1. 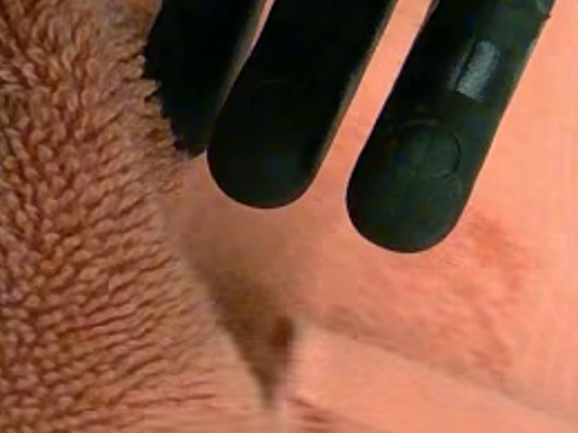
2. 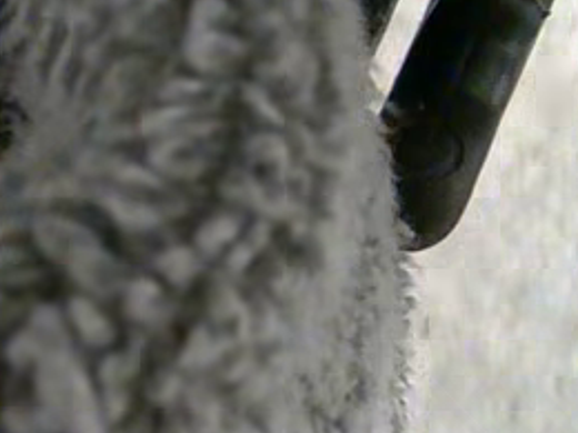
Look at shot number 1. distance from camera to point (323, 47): 12.8 centimeters
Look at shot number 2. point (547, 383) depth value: 50.0 centimeters
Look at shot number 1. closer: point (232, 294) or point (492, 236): point (232, 294)
